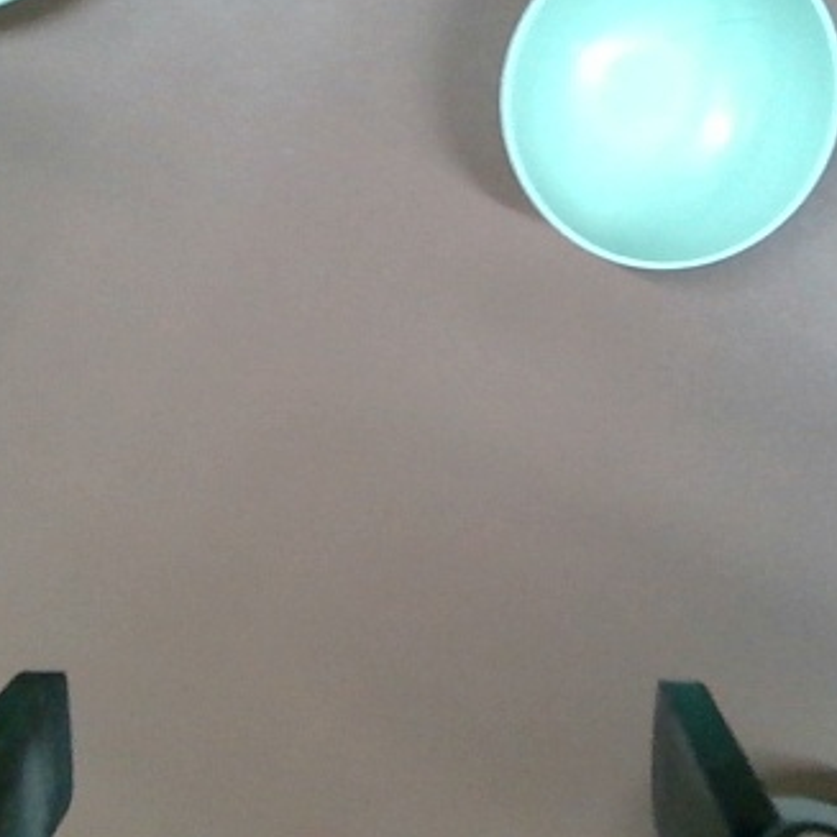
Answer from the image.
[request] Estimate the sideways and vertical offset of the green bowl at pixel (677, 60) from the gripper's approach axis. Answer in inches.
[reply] Shift 5 inches to the right and 7 inches up.
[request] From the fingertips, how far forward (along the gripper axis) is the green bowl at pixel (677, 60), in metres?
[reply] The green bowl at pixel (677, 60): 0.29 metres.
